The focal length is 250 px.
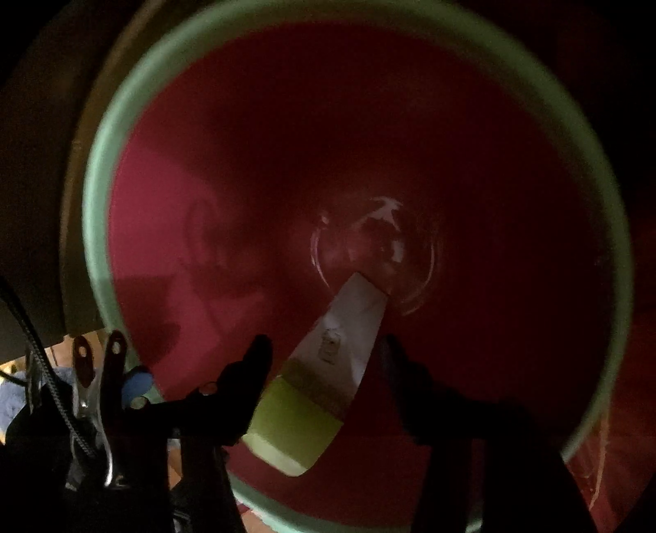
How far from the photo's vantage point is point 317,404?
137 mm

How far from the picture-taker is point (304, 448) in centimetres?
12.0

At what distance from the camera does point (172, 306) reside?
15.0 centimetres

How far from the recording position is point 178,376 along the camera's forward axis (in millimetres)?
145

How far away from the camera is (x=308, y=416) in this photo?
0.132m

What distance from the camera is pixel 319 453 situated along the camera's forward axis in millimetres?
121

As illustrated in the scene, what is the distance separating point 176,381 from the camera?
14.2cm

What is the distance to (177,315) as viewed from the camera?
0.153 meters
